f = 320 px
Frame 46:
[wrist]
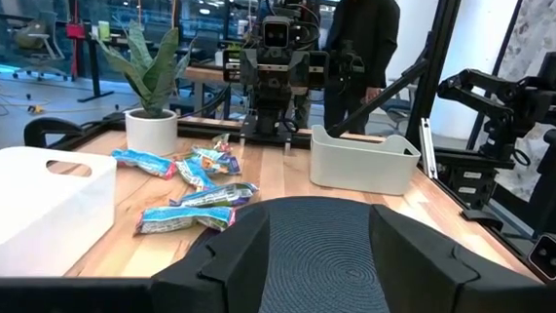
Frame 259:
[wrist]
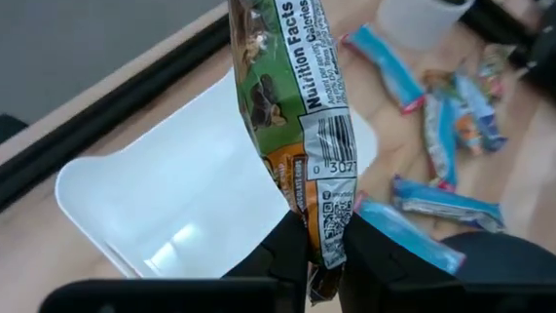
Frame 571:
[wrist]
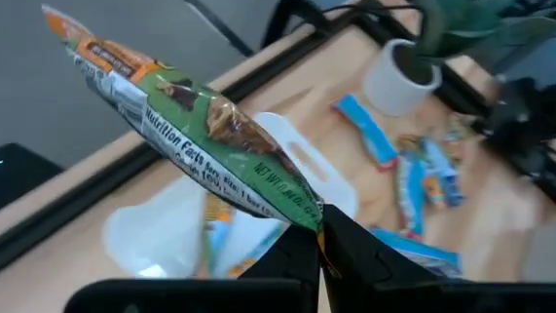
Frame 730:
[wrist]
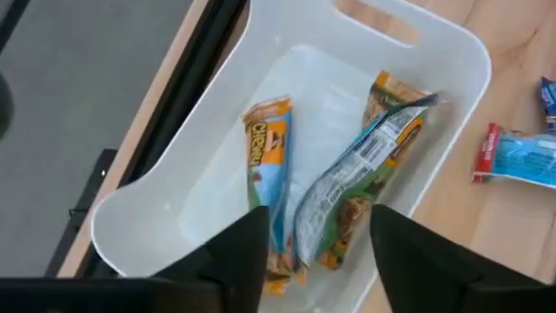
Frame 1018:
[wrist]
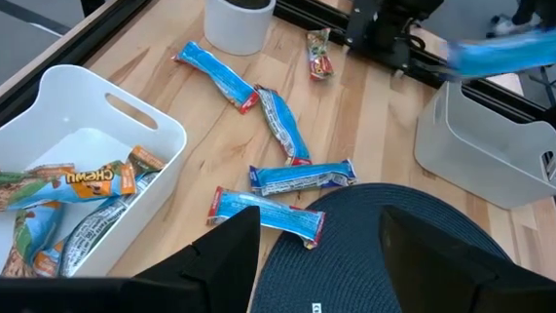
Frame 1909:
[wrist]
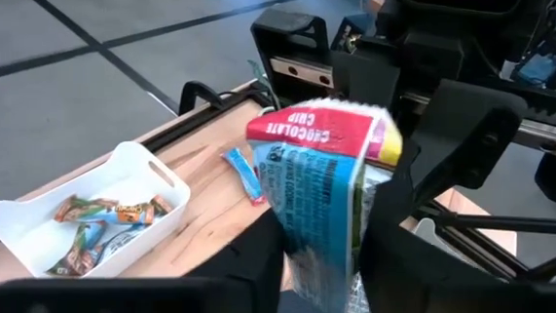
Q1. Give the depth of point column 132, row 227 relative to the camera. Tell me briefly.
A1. 439 mm.

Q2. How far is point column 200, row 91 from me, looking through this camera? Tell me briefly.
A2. Roughly 690 mm.

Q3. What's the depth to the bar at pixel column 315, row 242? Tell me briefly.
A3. Maybe 84 mm.

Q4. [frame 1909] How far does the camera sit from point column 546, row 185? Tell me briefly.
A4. 136 mm.

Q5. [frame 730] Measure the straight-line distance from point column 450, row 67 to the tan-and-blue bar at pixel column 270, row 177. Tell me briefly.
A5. About 124 mm, straight-line.

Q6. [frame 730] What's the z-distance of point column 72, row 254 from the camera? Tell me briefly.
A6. Estimated at 244 mm.

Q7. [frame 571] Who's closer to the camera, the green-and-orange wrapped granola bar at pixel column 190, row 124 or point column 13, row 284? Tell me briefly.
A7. I'd say the green-and-orange wrapped granola bar at pixel column 190, row 124.

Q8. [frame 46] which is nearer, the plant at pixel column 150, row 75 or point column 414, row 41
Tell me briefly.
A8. The closer one is the plant at pixel column 150, row 75.

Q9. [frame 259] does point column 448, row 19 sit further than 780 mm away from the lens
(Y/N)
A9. N.

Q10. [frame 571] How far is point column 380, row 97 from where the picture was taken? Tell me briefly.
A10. I'd estimate 489 mm.

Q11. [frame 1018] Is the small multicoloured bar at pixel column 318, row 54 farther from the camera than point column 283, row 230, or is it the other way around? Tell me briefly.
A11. The more distant is the small multicoloured bar at pixel column 318, row 54.

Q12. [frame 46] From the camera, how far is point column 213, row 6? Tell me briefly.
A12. Point column 213, row 6 sits about 4024 mm away.

